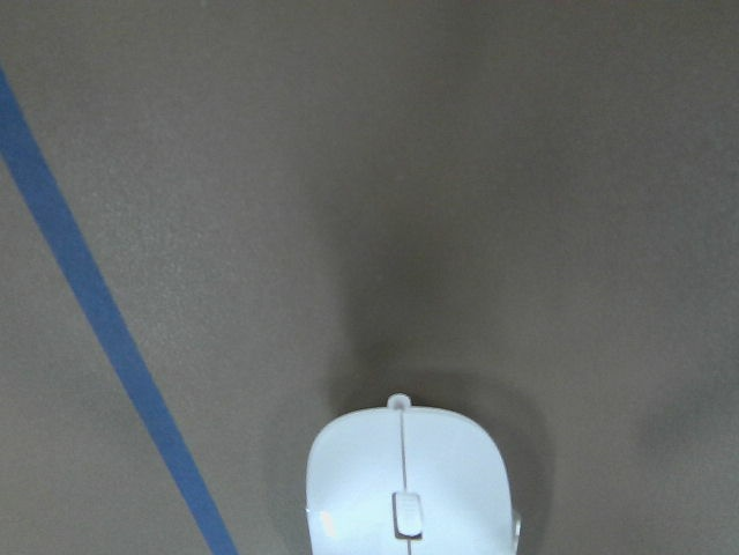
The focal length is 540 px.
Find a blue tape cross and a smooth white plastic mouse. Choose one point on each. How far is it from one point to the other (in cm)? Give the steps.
Blue tape cross: pixel (35, 179), depth ≈ 12.7 cm
Smooth white plastic mouse: pixel (407, 479), depth ≈ 14.1 cm
Difference in the image plane ≈ 11.7 cm
Depth difference = 14.1 − 12.7 = 1.4 cm
Distance = √(difference in the image plane² + depth difference²) = √(11.7² + 1.4²) = 11.8 cm
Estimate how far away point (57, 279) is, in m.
0.141
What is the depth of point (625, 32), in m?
0.102
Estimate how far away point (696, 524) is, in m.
0.172
